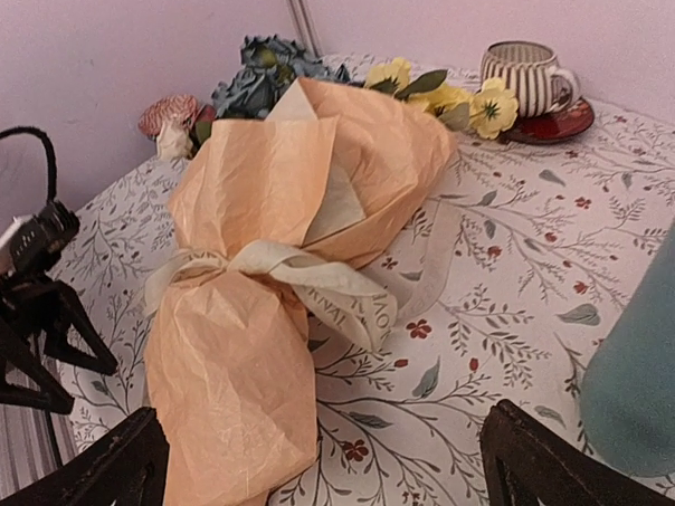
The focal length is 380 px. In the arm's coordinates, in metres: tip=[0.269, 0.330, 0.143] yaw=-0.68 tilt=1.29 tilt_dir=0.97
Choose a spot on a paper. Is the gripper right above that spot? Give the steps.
Paper: at (229, 363)
Where the gripper would land: (386, 496)
Offset right in the picture ≈ -0.068 m
Offset up in the picture ≈ 0.063 m
Picture right, in the arm's axes = (cos(yaw), sin(yaw)) = (cos(-0.68), sin(-0.68)) = (0.778, -0.629)
Picture up, in the arm's axes = (-sin(yaw), cos(yaw)) = (0.629, 0.778)
Move = offset right × picture right + offset up × picture up = -0.068 × (0.778, -0.629) + 0.063 × (0.629, 0.778) = (-0.013, 0.092) m
Goal = tip + move = (0.269, 0.330) + (-0.013, 0.092) = (0.256, 0.422) m
Length of the move = √((-0.013)² + 0.092²) = 0.093 m
Lined up (within 0.02 m)? 0.093 ≥ 0.02, so no
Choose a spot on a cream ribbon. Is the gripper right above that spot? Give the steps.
Cream ribbon: at (351, 304)
Where the gripper would land: (386, 496)
Offset right in the picture ≈ -0.006 m
Offset up in the picture ≈ 0.117 m
Picture right, in the arm's axes = (cos(yaw), sin(yaw)) = (cos(-0.68), sin(-0.68)) = (0.778, -0.629)
Picture up, in the arm's axes = (-sin(yaw), cos(yaw)) = (0.629, 0.778)
Move = offset right × picture right + offset up × picture up = -0.006 × (0.778, -0.629) + 0.117 × (0.629, 0.778) = (0.069, 0.095) m
Goal = tip + move = (0.269, 0.330) + (0.069, 0.095) = (0.338, 0.425) m
Length of the move = √(0.069² + 0.095²) = 0.117 m
Lined up (within 0.02 m)? 0.117 ≥ 0.02, so no
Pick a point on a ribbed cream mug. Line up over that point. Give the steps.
Ribbed cream mug: at (547, 87)
Where the gripper would land: (386, 496)
Offset right in the picture ≈ 0.241 m
Offset up in the picture ≈ 0.330 m
Picture right, in the arm's axes = (cos(yaw), sin(yaw)) = (cos(-0.68), sin(-0.68)) = (0.778, -0.629)
Picture up, in the arm's axes = (-sin(yaw), cos(yaw)) = (0.629, 0.778)
Move = offset right × picture right + offset up × picture up = 0.241 × (0.778, -0.629) + 0.330 × (0.629, 0.778) = (0.395, 0.105) m
Goal = tip + move = (0.269, 0.330) + (0.395, 0.105) = (0.664, 0.435) m
Length of the move = √(0.395² + 0.105²) = 0.409 m
Lined up before moving (within 0.02 m)? 0.409 ≥ 0.02, so no
